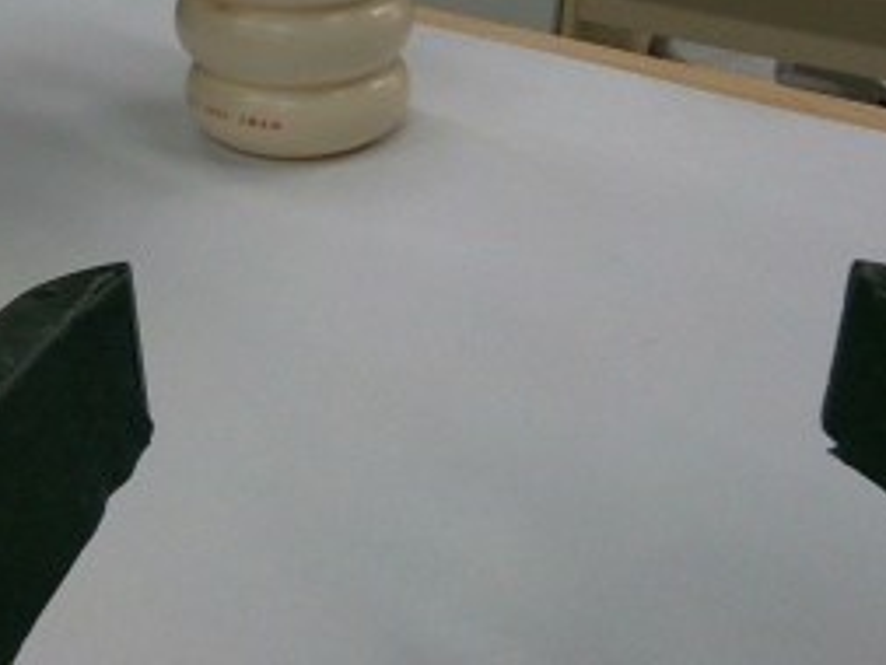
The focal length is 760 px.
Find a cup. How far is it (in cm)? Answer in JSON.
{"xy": [292, 19], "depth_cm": 29.7}
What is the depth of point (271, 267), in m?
0.26
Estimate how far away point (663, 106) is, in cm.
39.4
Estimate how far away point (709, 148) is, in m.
0.35
